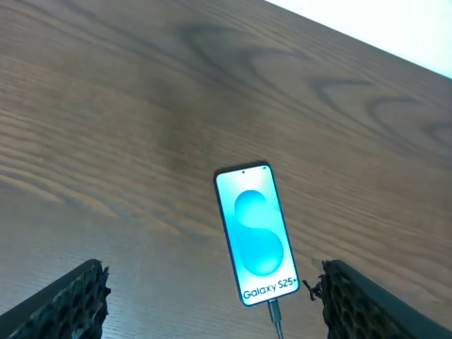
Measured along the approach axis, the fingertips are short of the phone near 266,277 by 19.4 cm.
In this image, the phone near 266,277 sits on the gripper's right.
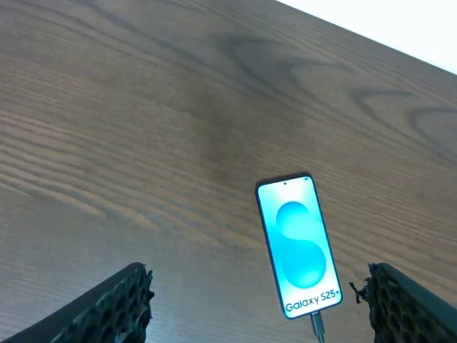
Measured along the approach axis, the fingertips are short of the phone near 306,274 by 20.0 cm.
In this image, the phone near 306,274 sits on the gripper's right.
